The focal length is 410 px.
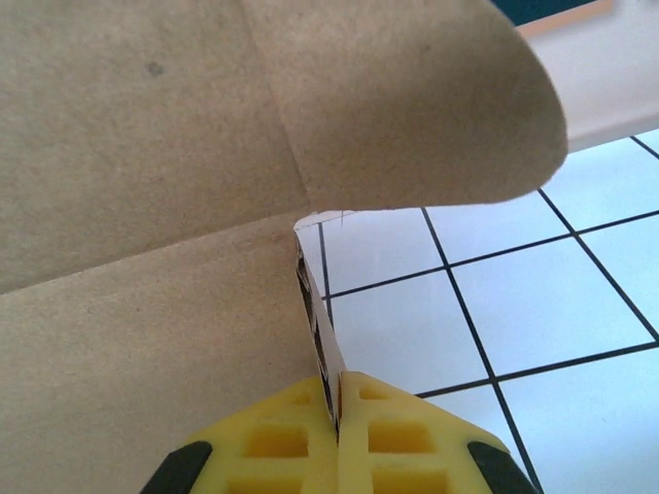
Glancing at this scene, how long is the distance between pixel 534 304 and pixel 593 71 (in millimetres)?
240

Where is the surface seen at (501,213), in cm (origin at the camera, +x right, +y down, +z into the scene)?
(14.8, -3.3, 34.8)

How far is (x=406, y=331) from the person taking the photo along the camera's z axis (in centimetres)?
29.5

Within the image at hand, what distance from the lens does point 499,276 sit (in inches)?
11.98

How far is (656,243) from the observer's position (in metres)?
0.286

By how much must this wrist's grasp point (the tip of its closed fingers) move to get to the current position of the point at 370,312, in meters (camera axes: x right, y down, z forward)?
(0.030, 0.013, 0.223)

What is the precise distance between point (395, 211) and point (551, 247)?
5.42 inches

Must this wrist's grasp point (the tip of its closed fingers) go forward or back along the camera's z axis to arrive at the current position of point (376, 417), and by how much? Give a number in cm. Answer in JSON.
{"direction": "back", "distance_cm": 2.2}

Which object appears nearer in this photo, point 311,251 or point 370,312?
point 370,312

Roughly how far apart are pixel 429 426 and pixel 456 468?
0.038 ft

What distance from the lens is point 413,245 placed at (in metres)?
0.352

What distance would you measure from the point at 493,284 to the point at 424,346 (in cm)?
7.2

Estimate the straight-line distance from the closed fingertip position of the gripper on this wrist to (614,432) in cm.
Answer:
20.3

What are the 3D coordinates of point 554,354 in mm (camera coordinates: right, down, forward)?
(141, 65, 253)

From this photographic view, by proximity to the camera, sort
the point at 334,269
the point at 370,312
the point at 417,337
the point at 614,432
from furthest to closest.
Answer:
the point at 334,269
the point at 370,312
the point at 417,337
the point at 614,432

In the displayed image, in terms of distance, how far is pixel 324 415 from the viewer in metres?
0.072

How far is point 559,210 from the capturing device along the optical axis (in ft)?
1.090

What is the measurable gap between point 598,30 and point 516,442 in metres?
0.343

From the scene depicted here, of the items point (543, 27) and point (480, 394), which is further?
point (543, 27)

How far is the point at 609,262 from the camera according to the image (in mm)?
286

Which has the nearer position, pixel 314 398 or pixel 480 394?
pixel 314 398

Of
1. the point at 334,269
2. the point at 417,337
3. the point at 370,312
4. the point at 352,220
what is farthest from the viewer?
the point at 352,220

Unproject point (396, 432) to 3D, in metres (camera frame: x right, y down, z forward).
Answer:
(0.012, 0.032, 0.071)

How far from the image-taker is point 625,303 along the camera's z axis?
0.263 meters

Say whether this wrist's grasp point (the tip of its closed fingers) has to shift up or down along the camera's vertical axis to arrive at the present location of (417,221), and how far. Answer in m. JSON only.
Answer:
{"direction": "up", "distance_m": 0.061}

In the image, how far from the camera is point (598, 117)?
0.394m

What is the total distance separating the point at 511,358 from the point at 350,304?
0.405ft
